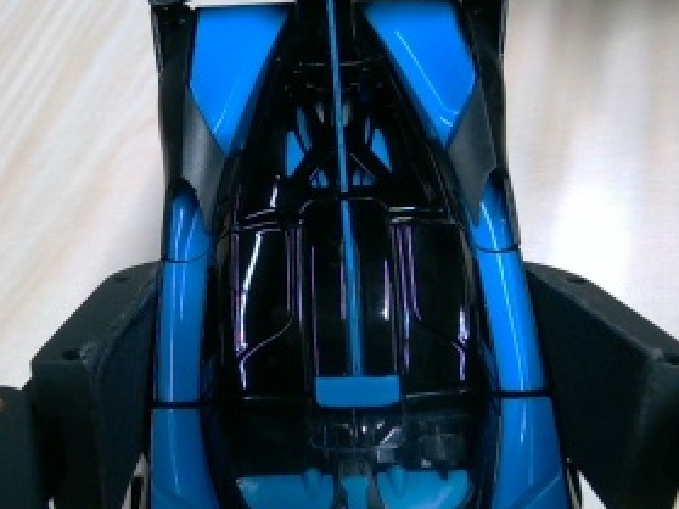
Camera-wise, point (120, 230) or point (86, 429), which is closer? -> point (86, 429)
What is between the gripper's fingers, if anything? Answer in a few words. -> a blue and black toy car
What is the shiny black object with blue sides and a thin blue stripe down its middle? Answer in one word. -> car
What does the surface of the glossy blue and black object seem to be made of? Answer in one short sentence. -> It seems to be made of shiny plastic or painted metal.
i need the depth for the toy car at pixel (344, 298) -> 8.1 centimetres
